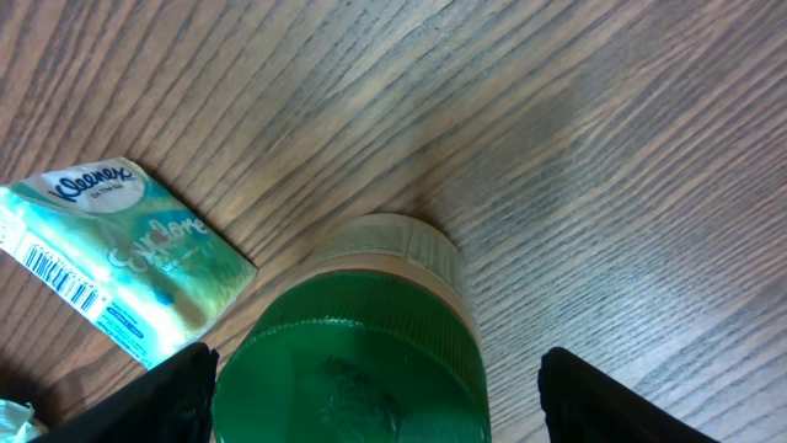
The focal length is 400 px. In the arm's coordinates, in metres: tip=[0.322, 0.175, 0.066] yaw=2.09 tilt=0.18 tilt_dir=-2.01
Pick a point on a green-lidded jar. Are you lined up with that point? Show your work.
Green-lidded jar: at (353, 368)
Spot straight below the gripper: (389, 365)
Error right in the image: about -0.006 m
Error up in the image: about 0.008 m
Image right, in the arm's axes = (cos(yaw), sin(yaw)) = (cos(2.09), sin(2.09)) = (-0.496, 0.868)
Image up, in the arm's axes = (-sin(yaw), cos(yaw)) = (-0.868, -0.496)
Move = error right * image right + error up * image up = -0.006 * (-0.496, 0.868) + 0.008 * (-0.868, -0.496) = (-0.004, -0.009) m
Goal = tip + move = (0.322, 0.175) + (-0.004, -0.009) = (0.318, 0.166) m
Length of the move = sqrt((-0.004)^2 + (-0.009)^2) = 0.010 m
Lined up (within 0.02 m)? 0.010 < 0.02, so yes
